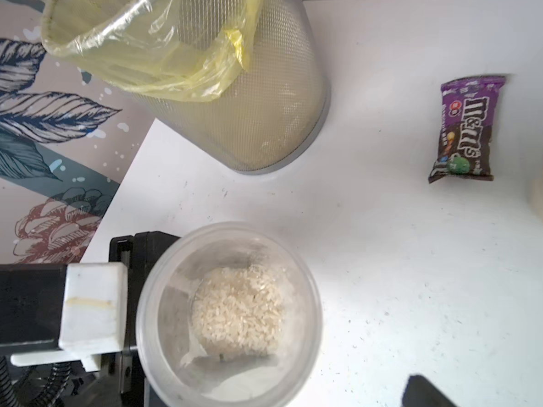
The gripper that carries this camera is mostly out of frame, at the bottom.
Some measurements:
Question: Along the gripper's pointing direction, how far is the fingertip plane from the purple packet at pixel (469, 96)? (Unit: cm)
Answer: I'd say 30.5 cm.

Question: Quick one: in the hand's frame, is the yellow bag at pixel (151, 23) up or down from the tool line, and how far? (Unit: cm)
Answer: You need 10.5 cm up.

Question: How far to go forward till I'm level with the yellow bag at pixel (151, 23)? (Unit: cm)
Answer: I'd say 20.0 cm.

Question: Is the yellow bag at pixel (151, 23) left or right of the robot hand?
Answer: Hmm, left.

Question: Looking at the image, is the purple packet at pixel (469, 96) situated on the gripper's left or right?
Answer: Right, judging by the image.

